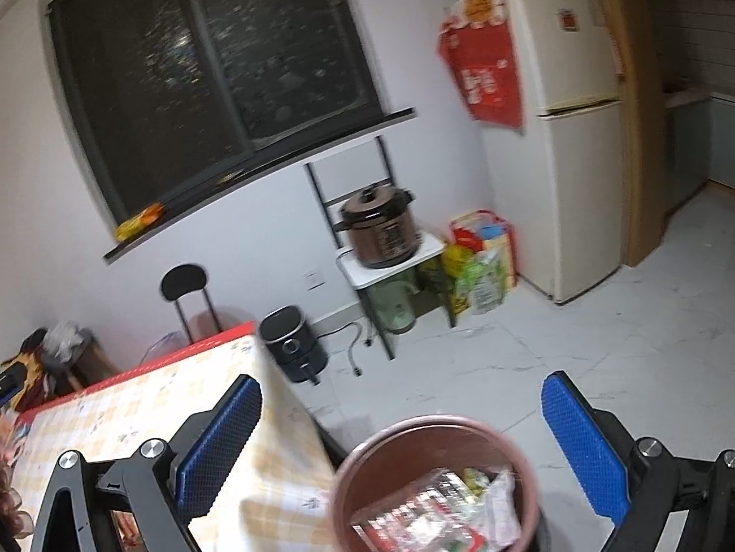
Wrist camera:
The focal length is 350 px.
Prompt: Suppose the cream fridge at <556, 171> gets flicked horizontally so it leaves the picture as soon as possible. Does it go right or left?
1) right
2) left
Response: 1

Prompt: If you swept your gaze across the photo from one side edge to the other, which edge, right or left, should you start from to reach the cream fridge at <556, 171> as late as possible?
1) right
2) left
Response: 2

